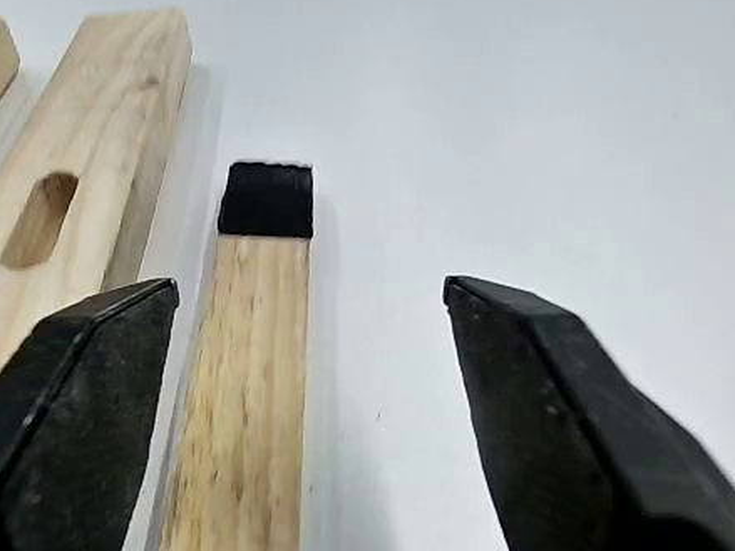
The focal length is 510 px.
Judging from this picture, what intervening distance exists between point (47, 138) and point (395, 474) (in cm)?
14.6

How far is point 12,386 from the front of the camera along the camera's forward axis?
0.057 meters

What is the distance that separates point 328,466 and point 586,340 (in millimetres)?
85

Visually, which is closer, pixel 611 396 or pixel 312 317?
pixel 611 396

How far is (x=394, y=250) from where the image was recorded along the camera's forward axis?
0.593 ft

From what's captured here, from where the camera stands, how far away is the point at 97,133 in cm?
15.7

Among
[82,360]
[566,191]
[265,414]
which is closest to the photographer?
[82,360]

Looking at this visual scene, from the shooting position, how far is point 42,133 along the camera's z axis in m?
0.154

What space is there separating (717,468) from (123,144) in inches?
6.39

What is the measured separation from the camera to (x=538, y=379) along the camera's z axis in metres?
0.068

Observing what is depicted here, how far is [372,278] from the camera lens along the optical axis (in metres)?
0.172

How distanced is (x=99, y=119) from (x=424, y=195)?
11.9 centimetres

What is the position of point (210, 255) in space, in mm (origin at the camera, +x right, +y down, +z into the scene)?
(-54, -7, 168)

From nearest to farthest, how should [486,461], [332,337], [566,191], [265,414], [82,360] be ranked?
1. [82,360]
2. [486,461]
3. [265,414]
4. [332,337]
5. [566,191]

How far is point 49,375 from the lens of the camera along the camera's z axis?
59 mm

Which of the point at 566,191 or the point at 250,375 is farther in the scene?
the point at 566,191

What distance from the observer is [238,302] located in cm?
13.7

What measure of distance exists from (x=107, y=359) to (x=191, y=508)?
0.176 feet

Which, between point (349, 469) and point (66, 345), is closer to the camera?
point (66, 345)

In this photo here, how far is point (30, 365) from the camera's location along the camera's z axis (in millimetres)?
60

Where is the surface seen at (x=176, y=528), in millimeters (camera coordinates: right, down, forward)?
(-40, 53, 105)

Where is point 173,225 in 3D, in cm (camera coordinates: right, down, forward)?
(-6.9, -1.8, 17.4)

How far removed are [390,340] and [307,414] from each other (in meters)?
0.035
